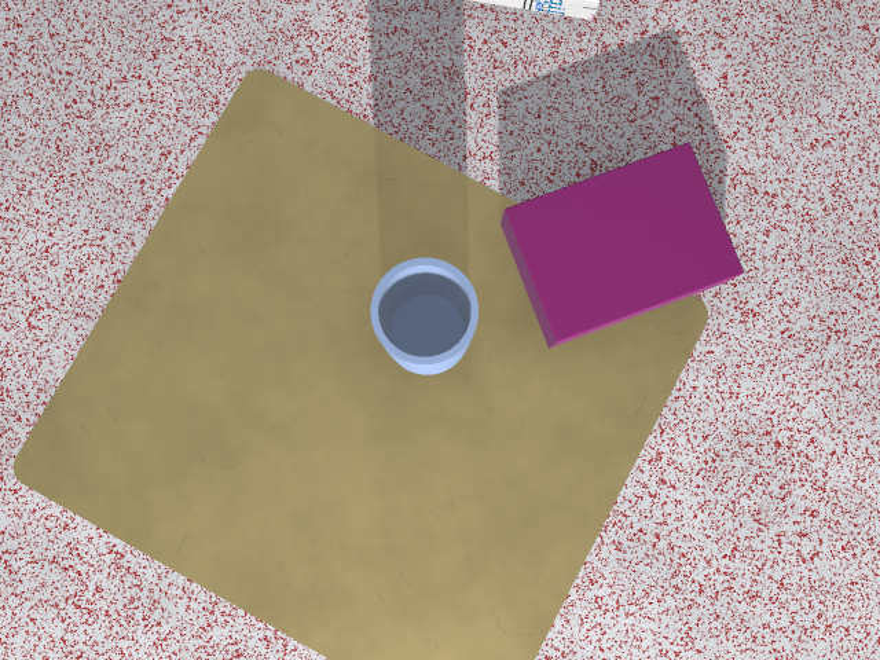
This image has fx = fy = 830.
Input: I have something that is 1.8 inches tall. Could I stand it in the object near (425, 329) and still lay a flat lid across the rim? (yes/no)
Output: Yes.
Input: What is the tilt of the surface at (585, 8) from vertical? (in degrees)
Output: 0°.
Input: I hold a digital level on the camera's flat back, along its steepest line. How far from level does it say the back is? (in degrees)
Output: 7°.
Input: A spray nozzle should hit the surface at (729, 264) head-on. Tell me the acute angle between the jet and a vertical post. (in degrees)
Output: 0°.
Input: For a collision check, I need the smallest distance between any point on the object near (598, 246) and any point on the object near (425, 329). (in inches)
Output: 1.7 inches.
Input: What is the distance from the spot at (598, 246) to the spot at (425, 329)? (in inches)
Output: 4.9 inches.
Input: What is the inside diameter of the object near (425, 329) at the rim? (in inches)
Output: 2.0 inches.
